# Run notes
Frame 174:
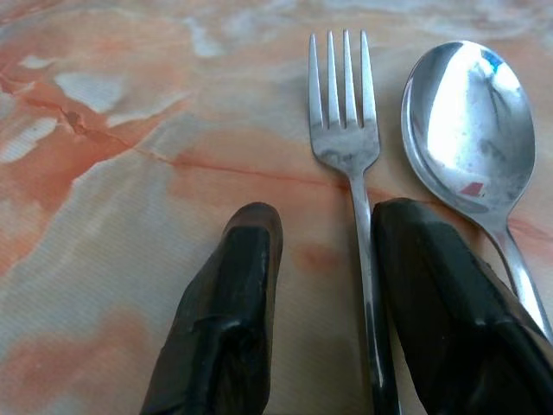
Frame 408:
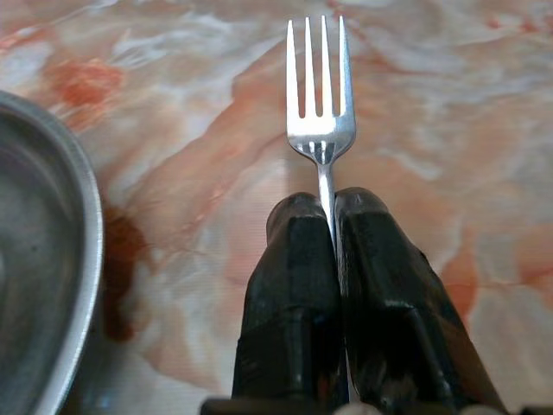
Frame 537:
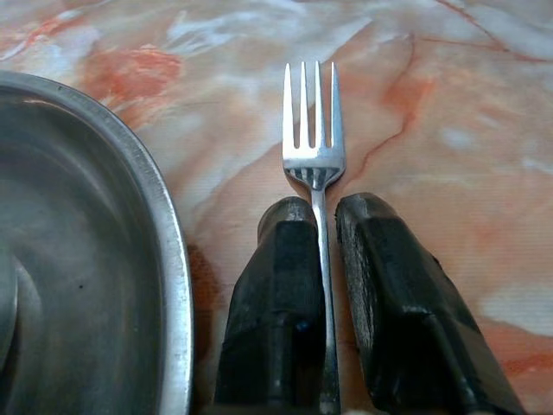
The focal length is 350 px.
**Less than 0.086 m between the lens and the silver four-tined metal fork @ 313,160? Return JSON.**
{"result": false}

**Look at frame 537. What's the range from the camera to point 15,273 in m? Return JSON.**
{"result_m": 0.111}

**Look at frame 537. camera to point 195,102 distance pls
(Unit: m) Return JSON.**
{"result_m": 0.154}

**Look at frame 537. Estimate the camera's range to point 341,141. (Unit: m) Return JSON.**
{"result_m": 0.130}

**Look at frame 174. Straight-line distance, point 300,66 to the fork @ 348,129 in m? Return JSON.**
{"result_m": 0.040}

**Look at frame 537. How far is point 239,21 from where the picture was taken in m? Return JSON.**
{"result_m": 0.192}

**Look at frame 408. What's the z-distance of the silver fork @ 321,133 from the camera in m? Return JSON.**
{"result_m": 0.122}

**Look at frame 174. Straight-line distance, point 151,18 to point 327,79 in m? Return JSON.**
{"result_m": 0.098}

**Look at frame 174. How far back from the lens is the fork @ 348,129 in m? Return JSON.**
{"result_m": 0.125}

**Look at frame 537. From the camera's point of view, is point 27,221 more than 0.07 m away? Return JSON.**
{"result": true}

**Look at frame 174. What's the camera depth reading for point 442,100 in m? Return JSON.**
{"result_m": 0.108}

